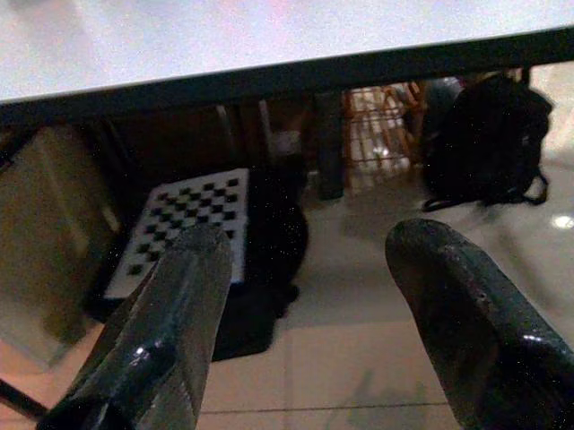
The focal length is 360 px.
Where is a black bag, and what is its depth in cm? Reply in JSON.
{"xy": [482, 157], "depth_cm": 95.6}
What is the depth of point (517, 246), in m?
0.894
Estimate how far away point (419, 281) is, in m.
0.086
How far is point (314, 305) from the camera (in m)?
0.891
